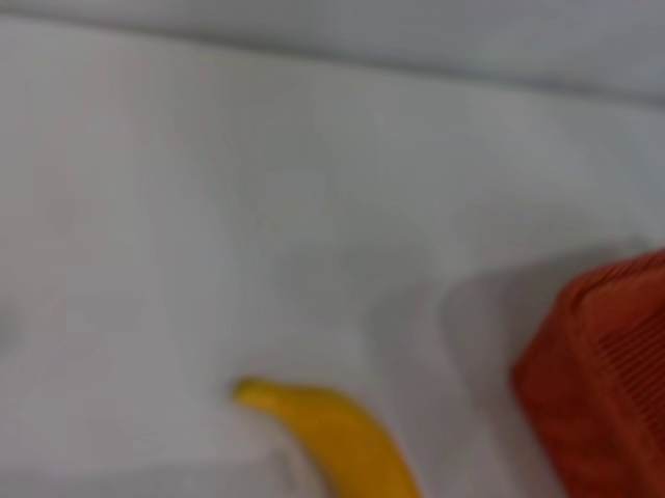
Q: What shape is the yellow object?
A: Long and curved
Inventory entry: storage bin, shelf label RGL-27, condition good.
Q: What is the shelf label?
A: The shelf label is RGL-27.
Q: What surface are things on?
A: A plain whitish surface
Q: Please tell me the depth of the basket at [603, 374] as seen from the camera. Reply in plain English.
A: That's 0.344 m.
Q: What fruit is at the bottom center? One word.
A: Banana
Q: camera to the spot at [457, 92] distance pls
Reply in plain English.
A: The camera is 0.584 m from the spot at [457, 92].
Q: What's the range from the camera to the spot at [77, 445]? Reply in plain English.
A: 0.309 m, roughly.
